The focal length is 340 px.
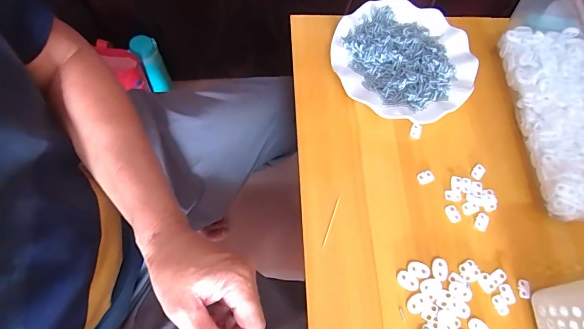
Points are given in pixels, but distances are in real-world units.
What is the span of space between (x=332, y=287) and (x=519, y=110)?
0.320 meters

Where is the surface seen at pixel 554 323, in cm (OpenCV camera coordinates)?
(24.3, 14.7, 31.4)

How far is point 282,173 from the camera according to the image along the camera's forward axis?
2.924ft

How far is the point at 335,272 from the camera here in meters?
0.360

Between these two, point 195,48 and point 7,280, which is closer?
point 7,280

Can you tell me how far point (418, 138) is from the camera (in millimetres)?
421

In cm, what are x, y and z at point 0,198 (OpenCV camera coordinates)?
(-21.3, 2.5, 24.6)

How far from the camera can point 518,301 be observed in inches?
13.91

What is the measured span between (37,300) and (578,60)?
65.1cm

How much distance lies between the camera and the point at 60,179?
1.017 feet

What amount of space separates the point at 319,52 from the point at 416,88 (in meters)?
0.131

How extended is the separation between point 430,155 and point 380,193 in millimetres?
80

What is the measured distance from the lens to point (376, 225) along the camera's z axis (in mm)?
379

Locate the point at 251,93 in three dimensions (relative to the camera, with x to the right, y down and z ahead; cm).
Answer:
(-6.5, -11.3, 54.5)

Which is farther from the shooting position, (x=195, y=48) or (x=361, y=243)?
(x=195, y=48)

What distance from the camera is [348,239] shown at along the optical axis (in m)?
0.372

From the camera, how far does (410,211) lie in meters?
0.387

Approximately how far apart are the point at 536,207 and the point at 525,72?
0.549ft

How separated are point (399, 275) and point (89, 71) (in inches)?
14.98

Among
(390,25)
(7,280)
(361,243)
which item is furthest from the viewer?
(390,25)

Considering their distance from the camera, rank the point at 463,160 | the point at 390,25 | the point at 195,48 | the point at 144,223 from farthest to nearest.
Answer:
the point at 195,48, the point at 390,25, the point at 463,160, the point at 144,223

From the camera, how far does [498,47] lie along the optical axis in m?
0.472

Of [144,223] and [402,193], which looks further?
[402,193]
